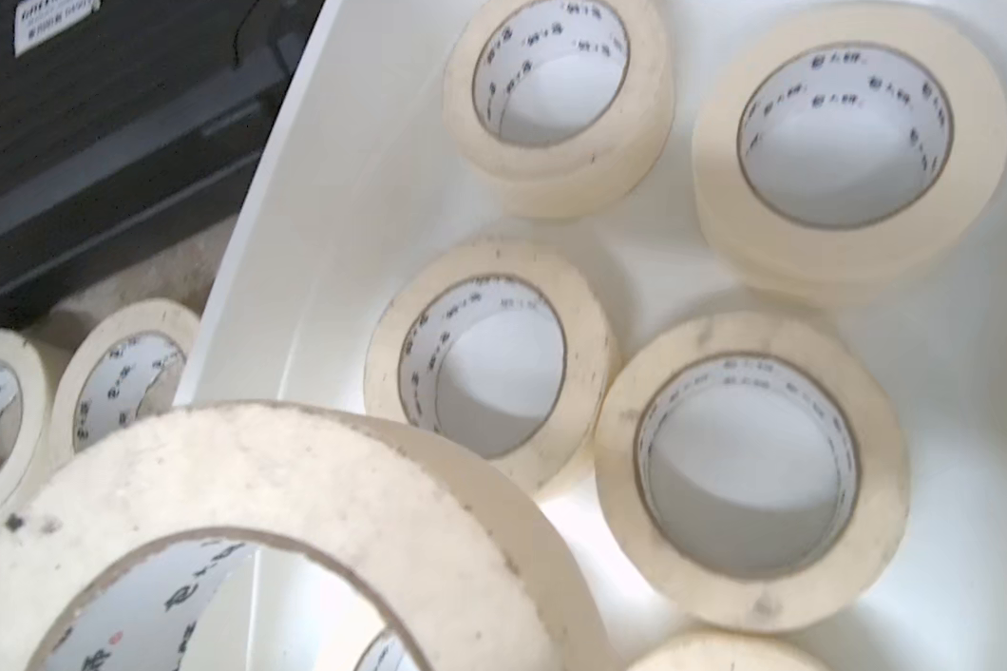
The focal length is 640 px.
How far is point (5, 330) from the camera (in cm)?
42.8
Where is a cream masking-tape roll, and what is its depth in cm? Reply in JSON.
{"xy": [561, 60], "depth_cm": 35.4}
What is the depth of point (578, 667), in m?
0.087
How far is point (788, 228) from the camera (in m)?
0.259
